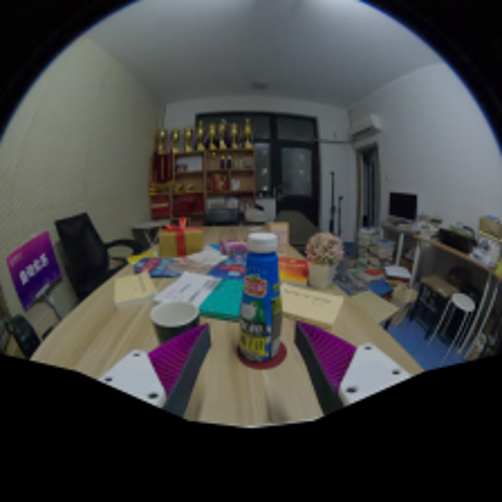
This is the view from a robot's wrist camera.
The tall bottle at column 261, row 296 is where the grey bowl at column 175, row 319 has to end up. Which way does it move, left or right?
right

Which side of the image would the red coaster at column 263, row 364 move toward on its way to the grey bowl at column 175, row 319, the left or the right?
left

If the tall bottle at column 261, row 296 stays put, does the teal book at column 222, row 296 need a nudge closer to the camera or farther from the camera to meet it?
closer

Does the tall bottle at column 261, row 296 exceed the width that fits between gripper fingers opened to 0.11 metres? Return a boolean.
false

